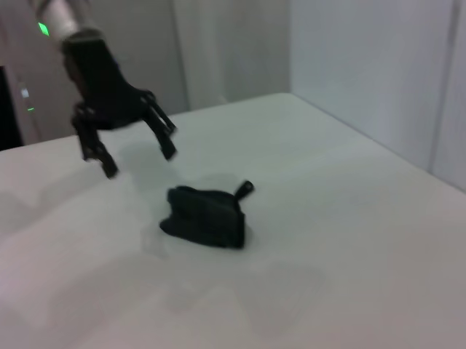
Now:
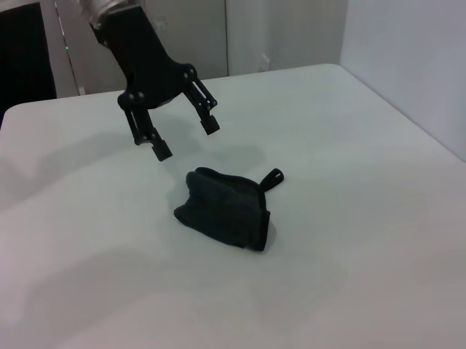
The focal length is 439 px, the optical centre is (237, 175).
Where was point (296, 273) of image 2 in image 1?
[275, 261]
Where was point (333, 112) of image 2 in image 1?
[289, 131]
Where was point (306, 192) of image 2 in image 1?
[274, 197]
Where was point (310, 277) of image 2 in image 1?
[287, 263]
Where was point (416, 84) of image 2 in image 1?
[357, 98]
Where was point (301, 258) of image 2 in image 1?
[277, 249]
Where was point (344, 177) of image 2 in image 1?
[306, 182]
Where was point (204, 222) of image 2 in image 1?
[187, 231]
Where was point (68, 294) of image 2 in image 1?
[70, 305]
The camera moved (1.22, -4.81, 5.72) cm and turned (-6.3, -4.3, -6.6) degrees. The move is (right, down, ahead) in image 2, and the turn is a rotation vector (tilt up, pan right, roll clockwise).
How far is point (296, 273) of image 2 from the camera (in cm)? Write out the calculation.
In image 1: (275, 261)
Lens distortion: small
Without the rotation = (275, 261) rotated by (6.3, 4.3, 6.6) degrees = (300, 218)
Disparity in y = 218 − 273 = -55 px
Pixels from centre = 218 − 175 = 43 px
Depth = (focal length × move down − pixels from centre × move ahead) / disparity = (439 × (-4.81) − 43 × 5.72) / (-55) = (-2111.59 − 245.96) / (-55) = -2357.55 / (-55) = 42.9 cm
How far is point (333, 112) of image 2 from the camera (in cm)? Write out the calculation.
In image 1: (289, 131)
Lens distortion: small
Without the rotation = (289, 131) rotated by (6.3, 4.3, 6.6) degrees = (332, 89)
Disparity in y = 89 − 112 = -23 px
Pixels from centre = 89 − 175 = -86 px
Depth = (focal length × move down − pixels from centre × move ahead) / disparity = (439 × (-4.81) − (-86) × 5.72) / (-23) = (-2111.59 − (-491.92)) / (-23) = -1619.67 / (-23) = 70.4 cm
